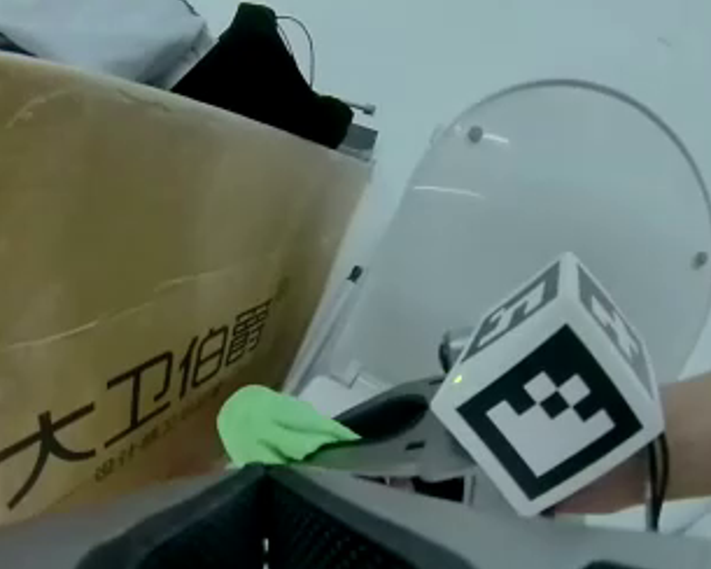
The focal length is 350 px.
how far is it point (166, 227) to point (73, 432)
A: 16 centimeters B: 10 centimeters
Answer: A
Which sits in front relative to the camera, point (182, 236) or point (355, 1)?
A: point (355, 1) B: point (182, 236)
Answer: B
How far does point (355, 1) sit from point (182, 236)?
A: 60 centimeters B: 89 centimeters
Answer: A
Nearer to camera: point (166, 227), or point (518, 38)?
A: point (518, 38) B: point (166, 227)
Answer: B
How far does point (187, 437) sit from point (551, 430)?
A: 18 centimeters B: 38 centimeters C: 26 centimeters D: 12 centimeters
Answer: B
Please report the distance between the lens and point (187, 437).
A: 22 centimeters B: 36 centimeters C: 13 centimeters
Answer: B
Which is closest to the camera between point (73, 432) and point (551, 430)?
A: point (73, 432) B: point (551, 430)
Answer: B
